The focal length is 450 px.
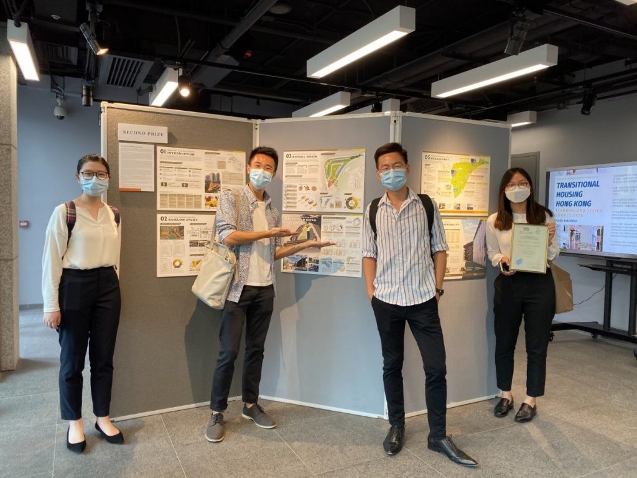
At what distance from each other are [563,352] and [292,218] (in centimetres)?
357

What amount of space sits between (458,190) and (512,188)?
0.36 metres

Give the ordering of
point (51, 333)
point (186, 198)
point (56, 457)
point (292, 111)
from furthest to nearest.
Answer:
1. point (292, 111)
2. point (51, 333)
3. point (186, 198)
4. point (56, 457)

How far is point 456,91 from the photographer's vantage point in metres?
4.96

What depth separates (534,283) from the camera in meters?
2.99

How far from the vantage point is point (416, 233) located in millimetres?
2562

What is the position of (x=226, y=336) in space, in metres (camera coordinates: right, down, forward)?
(-0.57, 0.60, 2.77)

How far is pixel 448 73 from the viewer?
654 cm

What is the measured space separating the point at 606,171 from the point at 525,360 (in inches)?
96.4

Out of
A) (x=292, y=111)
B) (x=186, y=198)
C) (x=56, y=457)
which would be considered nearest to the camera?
(x=56, y=457)

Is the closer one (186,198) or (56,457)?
(56,457)

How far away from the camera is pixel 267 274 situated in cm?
285

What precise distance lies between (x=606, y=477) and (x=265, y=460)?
6.05 feet

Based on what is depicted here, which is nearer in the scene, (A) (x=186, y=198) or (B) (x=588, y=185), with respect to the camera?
(A) (x=186, y=198)

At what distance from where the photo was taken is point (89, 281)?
98.3 inches

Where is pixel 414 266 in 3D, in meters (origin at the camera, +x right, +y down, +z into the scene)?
(0.54, 0.15, 2.53)

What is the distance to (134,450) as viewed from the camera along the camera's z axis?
102 inches

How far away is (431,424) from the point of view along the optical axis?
2611mm

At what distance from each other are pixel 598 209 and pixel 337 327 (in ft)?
12.7

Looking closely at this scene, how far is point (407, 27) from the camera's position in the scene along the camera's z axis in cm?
321

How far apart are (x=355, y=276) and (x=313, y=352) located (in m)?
0.63

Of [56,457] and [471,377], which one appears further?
[471,377]

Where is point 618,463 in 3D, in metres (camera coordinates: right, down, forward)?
(1.70, 1.28, 2.56)
